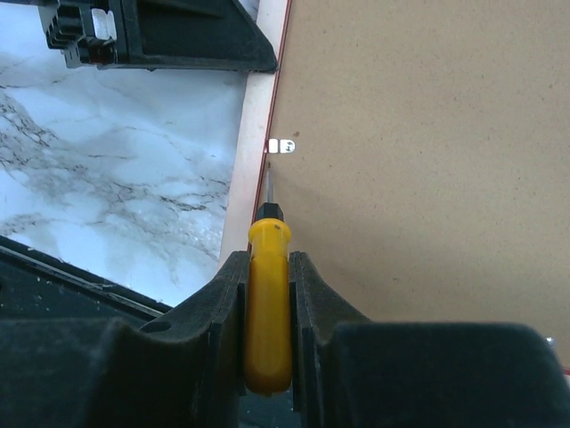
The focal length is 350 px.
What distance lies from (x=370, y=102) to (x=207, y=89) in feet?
0.327

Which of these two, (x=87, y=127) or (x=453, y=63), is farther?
(x=87, y=127)

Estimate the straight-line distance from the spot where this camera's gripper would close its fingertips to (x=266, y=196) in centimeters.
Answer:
7.0

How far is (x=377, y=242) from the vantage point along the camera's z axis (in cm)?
21.6

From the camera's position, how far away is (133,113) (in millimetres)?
223

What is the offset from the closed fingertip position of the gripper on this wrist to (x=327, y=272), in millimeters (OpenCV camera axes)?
(31, 16, 70)

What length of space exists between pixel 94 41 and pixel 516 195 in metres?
0.225

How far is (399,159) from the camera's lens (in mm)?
206

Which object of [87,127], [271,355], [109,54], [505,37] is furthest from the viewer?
[87,127]

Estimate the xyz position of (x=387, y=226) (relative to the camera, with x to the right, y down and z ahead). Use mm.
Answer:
(61, 6, 214)

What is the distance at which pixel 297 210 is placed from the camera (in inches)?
8.53

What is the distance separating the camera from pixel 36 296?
0.242 m

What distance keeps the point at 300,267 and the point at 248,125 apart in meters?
0.119

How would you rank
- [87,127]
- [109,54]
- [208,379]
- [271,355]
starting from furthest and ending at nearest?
[87,127], [109,54], [271,355], [208,379]

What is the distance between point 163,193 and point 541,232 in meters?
0.235

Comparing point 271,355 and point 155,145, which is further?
point 155,145

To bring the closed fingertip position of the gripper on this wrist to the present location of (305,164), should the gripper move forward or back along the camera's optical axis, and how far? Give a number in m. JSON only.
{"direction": "forward", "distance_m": 0.062}

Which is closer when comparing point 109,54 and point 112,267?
point 109,54

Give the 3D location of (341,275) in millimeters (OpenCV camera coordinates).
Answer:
(34, 37, 219)

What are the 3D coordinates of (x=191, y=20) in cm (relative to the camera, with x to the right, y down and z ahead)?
(-4.3, -8.7, 15.4)

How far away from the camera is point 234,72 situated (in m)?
0.216

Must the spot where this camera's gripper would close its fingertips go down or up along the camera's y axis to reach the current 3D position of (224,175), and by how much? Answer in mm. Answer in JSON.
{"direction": "up", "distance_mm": 45}

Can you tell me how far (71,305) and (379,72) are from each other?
25.2cm

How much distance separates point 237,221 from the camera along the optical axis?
219 millimetres

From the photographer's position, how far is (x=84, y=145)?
0.228 metres

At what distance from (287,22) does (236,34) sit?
1.73 inches

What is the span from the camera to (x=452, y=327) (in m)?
0.034
